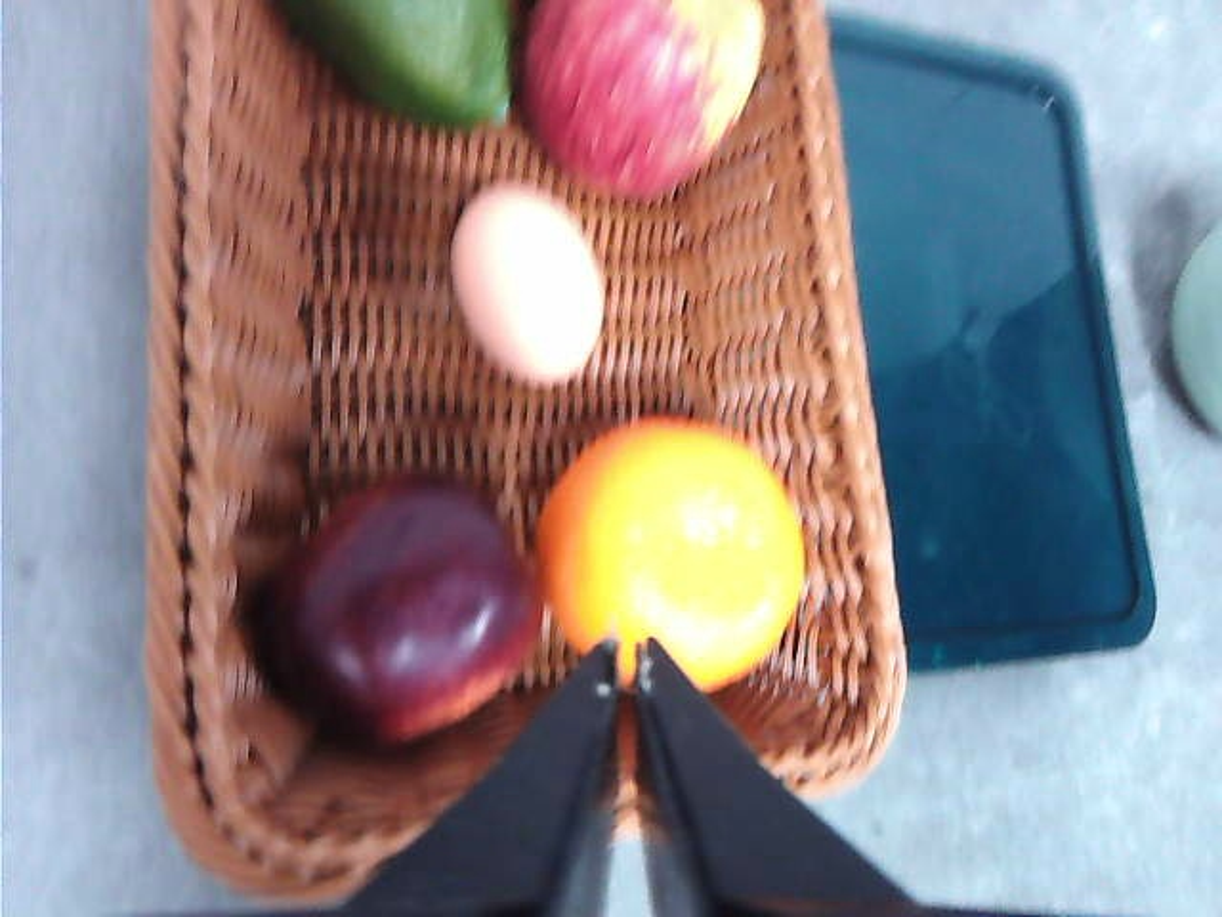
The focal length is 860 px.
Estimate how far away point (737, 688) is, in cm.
27.7
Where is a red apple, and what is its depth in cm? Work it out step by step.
Pixel: (640, 83)
Endpoints: (518, 100), (747, 100)
Size in pixels = 747 - 518 = 229 px
True size ≈ 7.2 cm
Distance = focal length × true size / size in pixels = 860 × 7.2 / 229 = 27.0 cm
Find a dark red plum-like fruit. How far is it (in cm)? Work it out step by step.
Pixel: (400, 608)
Endpoints: (309, 708), (499, 518)
Size in pixels = √((499 - 309)² + (708 - 518)²) = 269 px
True size ≈ 6.3 cm
Distance = focal length × true size / size in pixels = 860 × 6.3 / 269 = 20.1 cm
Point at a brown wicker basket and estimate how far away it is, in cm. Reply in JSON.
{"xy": [231, 344], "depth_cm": 21.2}
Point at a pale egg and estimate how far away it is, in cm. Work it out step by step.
Pixel: (527, 283)
Endpoints: (485, 189), (571, 377)
Size in pixels = √((571 - 485)² + (377 - 189)²) = 207 px
True size ≈ 6.1 cm
Distance = focal length × true size / size in pixels = 860 × 6.1 / 207 = 25.3 cm
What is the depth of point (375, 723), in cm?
20.6
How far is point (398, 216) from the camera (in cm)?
27.9
